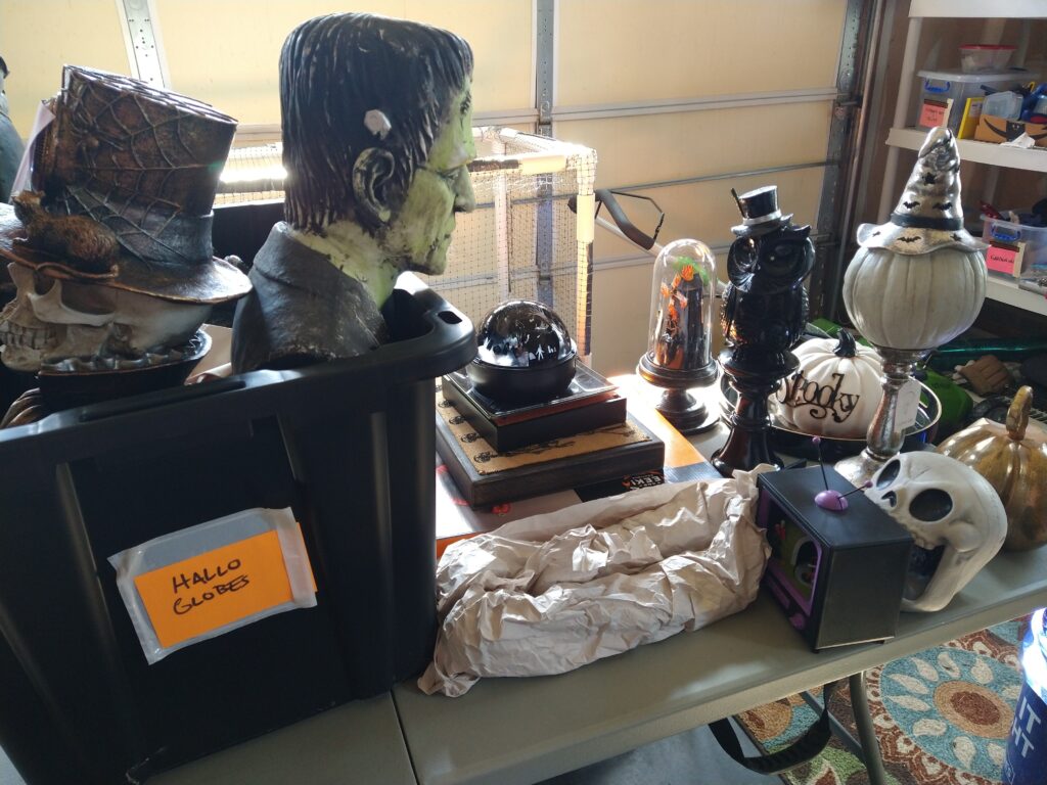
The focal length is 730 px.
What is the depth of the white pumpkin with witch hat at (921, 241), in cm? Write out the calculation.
Edge pixels: (931, 130), (930, 350)
Real size ≈ 22.1 cm
Apparent size = √((931 − 930)² + (350 − 130)²) = 220 px
Depth = focal length × real size / apparent size = 730 × 22.1 / 220 = 73.3 cm
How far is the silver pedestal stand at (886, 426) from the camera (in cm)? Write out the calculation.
Edge pixels: (910, 350), (857, 487)
Real size ≈ 16.5 cm
Apparent size = √((910 − 857)² + (487 − 350)²) = 147 px
Depth = focal length × real size / apparent size = 730 × 16.5 / 147 = 81.9 cm
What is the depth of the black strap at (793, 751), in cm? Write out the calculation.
Edge pixels: (709, 730), (834, 689)
Real size ≈ 13.1 cm
Apparent size = √((834 − 709)² + (730 − 689)²) = 132 px
Depth = focal length × real size / apparent size = 730 × 13.1 / 132 = 72.4 cm
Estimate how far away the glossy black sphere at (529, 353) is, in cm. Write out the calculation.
Edge pixels: (467, 366), (576, 366)
Real size ≈ 13.4 cm
Apparent size = 576 − 467 = 109 px
Depth = focal length × real size / apparent size = 730 × 13.4 / 109 = 89.7 cm
